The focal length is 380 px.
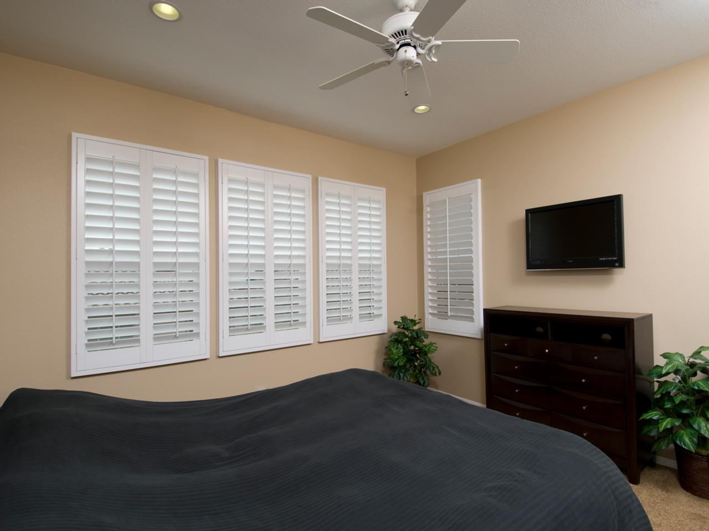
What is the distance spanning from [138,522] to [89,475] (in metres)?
0.29

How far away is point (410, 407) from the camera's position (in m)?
1.81

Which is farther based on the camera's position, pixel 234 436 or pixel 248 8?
pixel 248 8

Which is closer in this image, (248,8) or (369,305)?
(248,8)

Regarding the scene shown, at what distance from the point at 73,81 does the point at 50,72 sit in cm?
13

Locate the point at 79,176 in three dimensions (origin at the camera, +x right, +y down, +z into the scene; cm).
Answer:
(-188, -61, 258)

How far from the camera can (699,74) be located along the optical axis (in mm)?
2498

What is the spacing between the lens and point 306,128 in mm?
3650

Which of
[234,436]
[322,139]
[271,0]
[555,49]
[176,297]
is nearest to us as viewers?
[234,436]

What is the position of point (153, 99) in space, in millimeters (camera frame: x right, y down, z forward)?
(-1540, -1273, 2885)

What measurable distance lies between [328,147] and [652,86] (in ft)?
8.80

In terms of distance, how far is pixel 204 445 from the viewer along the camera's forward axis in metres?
1.51

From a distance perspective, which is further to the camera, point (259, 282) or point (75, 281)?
point (259, 282)

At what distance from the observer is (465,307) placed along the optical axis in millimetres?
3920

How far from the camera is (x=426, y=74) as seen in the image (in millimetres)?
2678

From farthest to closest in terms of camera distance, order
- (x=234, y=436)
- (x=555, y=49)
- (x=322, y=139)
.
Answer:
1. (x=322, y=139)
2. (x=555, y=49)
3. (x=234, y=436)

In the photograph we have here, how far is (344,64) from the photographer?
100 inches

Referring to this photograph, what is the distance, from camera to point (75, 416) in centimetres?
145

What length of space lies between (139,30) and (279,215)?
1665 mm

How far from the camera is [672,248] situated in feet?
8.58

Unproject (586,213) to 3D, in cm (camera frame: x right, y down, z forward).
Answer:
(184, -41, 299)

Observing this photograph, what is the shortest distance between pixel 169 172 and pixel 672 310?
12.4 feet

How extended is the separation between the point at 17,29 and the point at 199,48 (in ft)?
3.18
